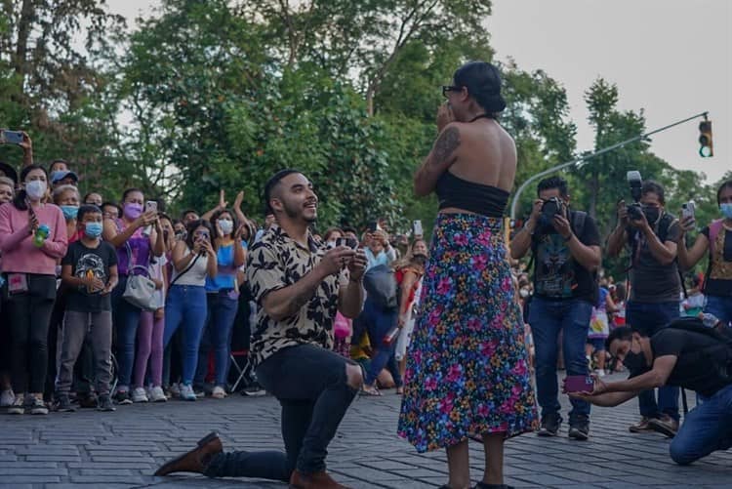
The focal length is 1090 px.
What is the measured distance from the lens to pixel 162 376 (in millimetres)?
12375

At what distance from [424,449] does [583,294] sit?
3.55 m

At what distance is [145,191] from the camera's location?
3619 cm

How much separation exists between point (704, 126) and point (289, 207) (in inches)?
954

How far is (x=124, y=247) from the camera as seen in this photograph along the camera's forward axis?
11.3 metres

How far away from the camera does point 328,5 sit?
39062 mm

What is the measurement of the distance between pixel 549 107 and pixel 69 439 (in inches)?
1964

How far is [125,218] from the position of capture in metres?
11.8

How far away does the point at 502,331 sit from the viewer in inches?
214

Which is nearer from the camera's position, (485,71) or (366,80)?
(485,71)

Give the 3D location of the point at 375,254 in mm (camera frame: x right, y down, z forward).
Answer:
(122, 128, 14312)

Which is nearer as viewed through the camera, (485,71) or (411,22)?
(485,71)

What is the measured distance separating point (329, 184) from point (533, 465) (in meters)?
15.6

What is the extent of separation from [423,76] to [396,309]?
28513 mm

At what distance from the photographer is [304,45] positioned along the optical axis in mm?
39281

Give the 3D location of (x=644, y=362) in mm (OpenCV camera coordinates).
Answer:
(1914, 811, 7492)

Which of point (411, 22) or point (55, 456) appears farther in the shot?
point (411, 22)

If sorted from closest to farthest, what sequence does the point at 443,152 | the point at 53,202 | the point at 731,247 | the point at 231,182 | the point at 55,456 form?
the point at 443,152
the point at 55,456
the point at 731,247
the point at 53,202
the point at 231,182

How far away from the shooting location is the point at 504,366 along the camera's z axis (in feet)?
17.8

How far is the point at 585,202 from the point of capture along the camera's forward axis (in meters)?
60.5

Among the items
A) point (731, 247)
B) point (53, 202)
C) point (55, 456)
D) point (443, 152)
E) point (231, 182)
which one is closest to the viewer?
point (443, 152)

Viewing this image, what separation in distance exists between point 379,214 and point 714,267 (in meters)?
14.2

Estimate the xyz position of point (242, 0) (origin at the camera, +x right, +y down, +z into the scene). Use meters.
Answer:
(-4.39, -8.67, 38.78)
